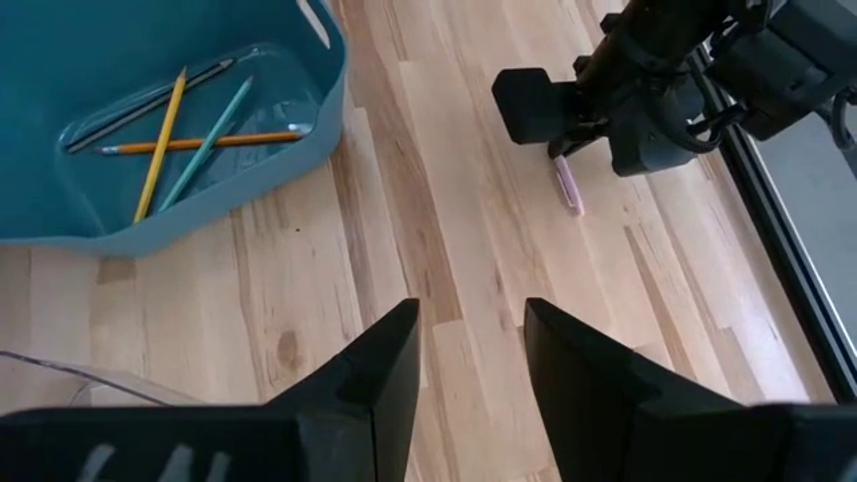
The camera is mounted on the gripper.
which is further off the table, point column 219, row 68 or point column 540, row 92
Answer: point column 540, row 92
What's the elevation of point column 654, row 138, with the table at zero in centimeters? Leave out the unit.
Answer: 11.8
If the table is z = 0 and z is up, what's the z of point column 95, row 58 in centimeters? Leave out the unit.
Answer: 5.8
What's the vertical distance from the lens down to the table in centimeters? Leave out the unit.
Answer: 39.4
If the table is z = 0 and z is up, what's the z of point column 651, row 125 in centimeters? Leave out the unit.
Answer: 12.2
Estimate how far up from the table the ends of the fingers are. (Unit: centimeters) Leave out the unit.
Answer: 28.6
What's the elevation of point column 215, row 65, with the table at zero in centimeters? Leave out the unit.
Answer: 1.8
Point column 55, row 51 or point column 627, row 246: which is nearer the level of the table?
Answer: point column 627, row 246
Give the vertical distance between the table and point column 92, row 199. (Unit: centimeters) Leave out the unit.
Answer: 0.0
